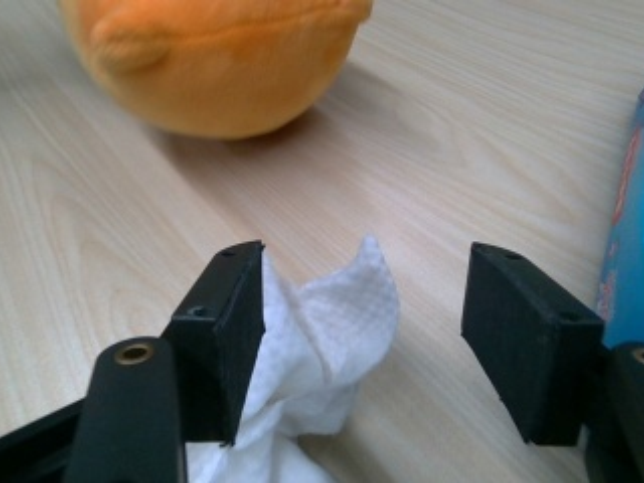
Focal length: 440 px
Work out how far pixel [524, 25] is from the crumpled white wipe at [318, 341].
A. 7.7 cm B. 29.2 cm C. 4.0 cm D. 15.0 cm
B.
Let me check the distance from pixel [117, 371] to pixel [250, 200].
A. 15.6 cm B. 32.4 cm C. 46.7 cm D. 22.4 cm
A.
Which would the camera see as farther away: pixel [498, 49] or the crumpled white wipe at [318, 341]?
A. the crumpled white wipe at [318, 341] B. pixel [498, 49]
B.
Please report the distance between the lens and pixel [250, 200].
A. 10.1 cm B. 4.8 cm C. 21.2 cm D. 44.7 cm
C.
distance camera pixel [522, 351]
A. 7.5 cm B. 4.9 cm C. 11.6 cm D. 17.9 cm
A.
